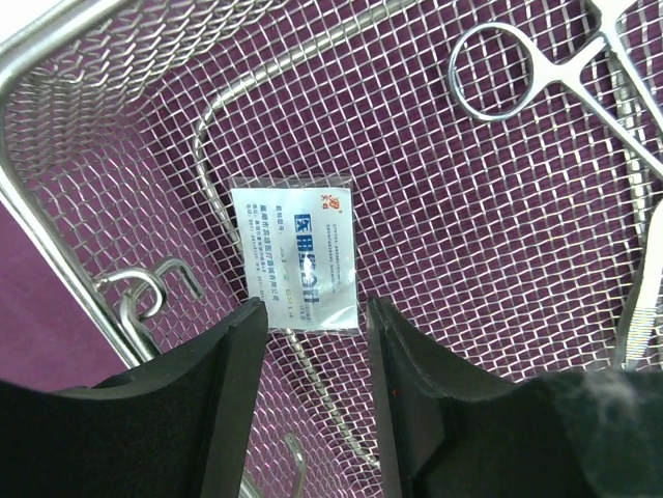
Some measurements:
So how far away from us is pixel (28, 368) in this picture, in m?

Around 0.225 m.

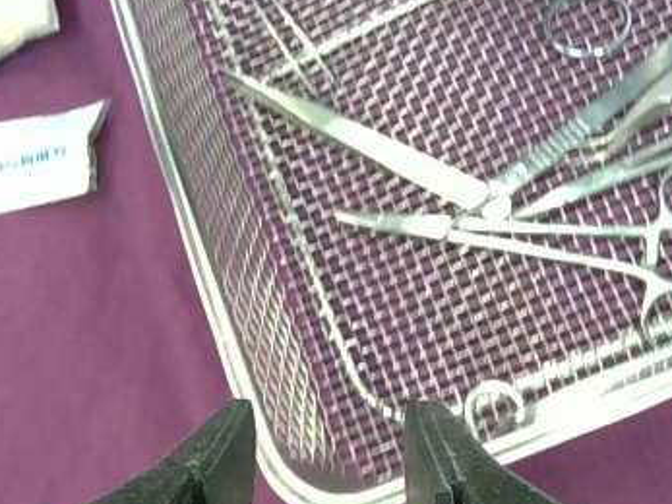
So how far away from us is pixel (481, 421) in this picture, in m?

Around 0.254 m.

